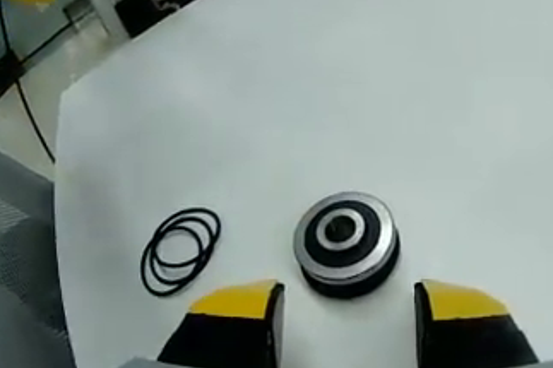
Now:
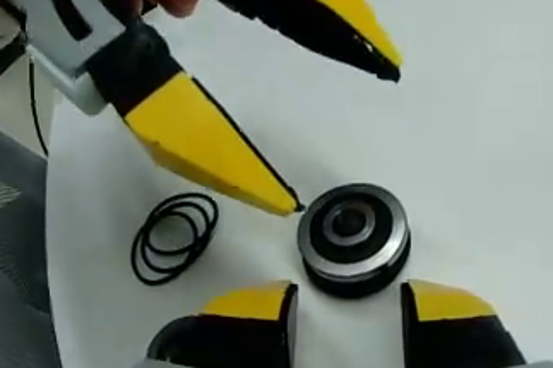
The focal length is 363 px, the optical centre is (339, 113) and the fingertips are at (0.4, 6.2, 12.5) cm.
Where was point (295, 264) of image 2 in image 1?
[292, 269]
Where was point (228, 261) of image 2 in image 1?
[231, 269]
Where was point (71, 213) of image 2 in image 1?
[80, 229]
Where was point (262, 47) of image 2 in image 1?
[255, 59]
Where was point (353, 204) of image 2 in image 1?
[344, 211]
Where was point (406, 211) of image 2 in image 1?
[393, 216]
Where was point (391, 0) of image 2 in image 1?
[379, 7]
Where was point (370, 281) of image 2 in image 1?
[362, 282]
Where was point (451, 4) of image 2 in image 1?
[438, 9]
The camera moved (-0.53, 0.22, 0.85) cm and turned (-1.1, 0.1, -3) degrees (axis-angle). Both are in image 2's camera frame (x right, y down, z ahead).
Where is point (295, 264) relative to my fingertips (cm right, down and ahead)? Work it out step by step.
In image 1: (292, 269)
Lens distortion: significant, but it mostly cancels in the depth
Without the rotation = (292, 269) rotated by (1.1, -0.1, 3) degrees = (284, 258)
Shift in x = 284 - 295 = -11 px
Pixels from centre = 284 - 339 = -55 px
Depth = (focal length * move right - pixels from centre * move ahead) / shift = (363 * (-0.53) - (-55) * 0.85) / (-11) = (-192.39 - (-46.75)) / (-11) = -145.64 / (-11) = 13.2 cm
Right of the camera ≈ -1.7 cm
Down from the camera ≈ 5.9 cm
Offset = (right, down, depth) - fingertips = (-1.7, 5.9, 13.2) - (0.4, 6.2, 12.5) = (-2.1, -0.3, 0.7) cm
Between the fingers? maybe
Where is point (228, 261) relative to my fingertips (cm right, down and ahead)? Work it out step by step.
In image 1: (231, 269)
Lens distortion: too large to triangulate
Depth ≈ 14.7 cm
Right of the camera ≈ -5.0 cm
Down from the camera ≈ 6.6 cm
Offset = (right, down, depth) - fingertips = (-5.0, 6.6, 14.7) - (0.4, 6.2, 12.5) = (-5.4, 0.4, 2.2) cm
Between the fingers? no
